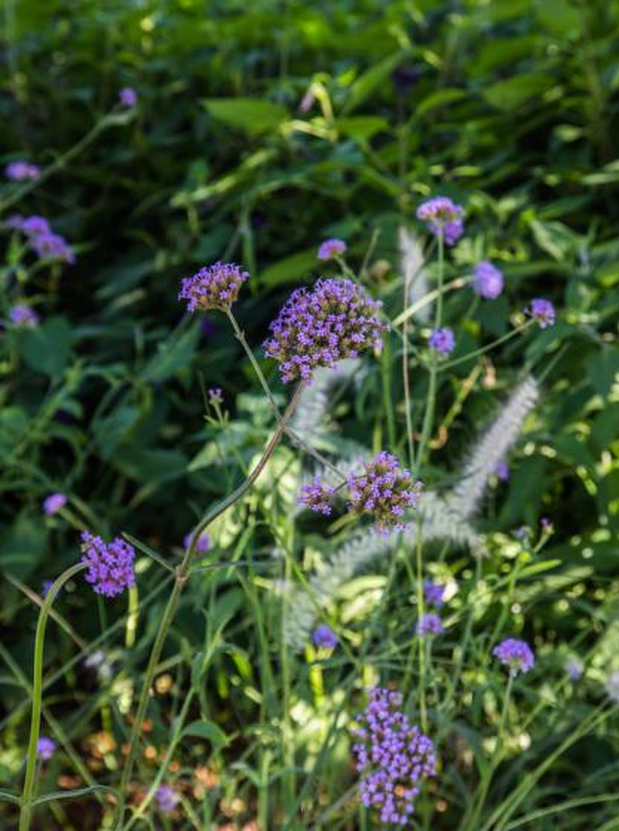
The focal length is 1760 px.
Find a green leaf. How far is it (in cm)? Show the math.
Position in the image: (247, 113)
Edge pixels: (205, 106), (285, 119)
Apparent span = √((285 - 205)² + (119 - 106)²) = 81 px
True span ≈ 5.8 cm
Distance = focal length · true span / apparent span = 1760 · 5.8 / 81 = 126.0 cm
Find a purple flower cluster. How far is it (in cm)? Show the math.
Position in the image: (391, 757)
Edge pixels: (382, 689), (398, 824)
Apparent span = √((398 - 382)² + (824 - 689)²) = 136 px
True span ≈ 6.2 cm
Distance = focal length · true span / apparent span = 1760 · 6.2 / 136 = 80.2 cm
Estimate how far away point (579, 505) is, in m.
1.158
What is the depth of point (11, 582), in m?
1.156
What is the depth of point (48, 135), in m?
1.544
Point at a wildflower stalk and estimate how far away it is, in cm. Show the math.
Position in the image: (178, 591)
Edge pixels: (116, 827), (303, 382)
Apparent span = √((303 - 116)² + (827 - 382)²) = 483 px
True span ≈ 19.3 cm
Distance = focal length · true span / apparent span = 1760 · 19.3 / 483 = 70.3 cm
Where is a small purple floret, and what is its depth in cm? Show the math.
Position in the image: (109, 564)
Edge pixels: (88, 531), (122, 591)
Apparent span = √((122 - 88)² + (591 - 531)²) = 69 px
True span ≈ 2.8 cm
Distance = focal length · true span / apparent span = 1760 · 2.8 / 69 = 71.4 cm
